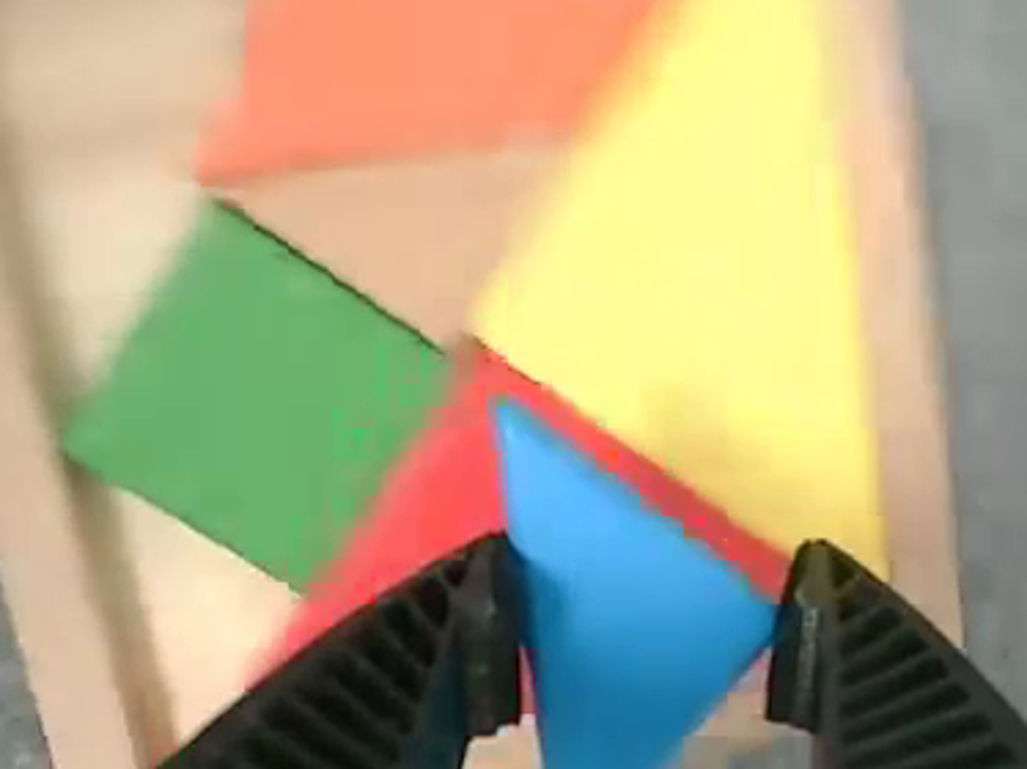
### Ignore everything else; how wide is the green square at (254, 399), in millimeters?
About 35 mm

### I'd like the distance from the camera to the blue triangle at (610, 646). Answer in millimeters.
About 141 mm

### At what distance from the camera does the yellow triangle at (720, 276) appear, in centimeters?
About 15.7 cm

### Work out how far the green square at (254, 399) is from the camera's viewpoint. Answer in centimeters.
About 15.1 cm

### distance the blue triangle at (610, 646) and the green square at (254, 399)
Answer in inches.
About 2.1 in

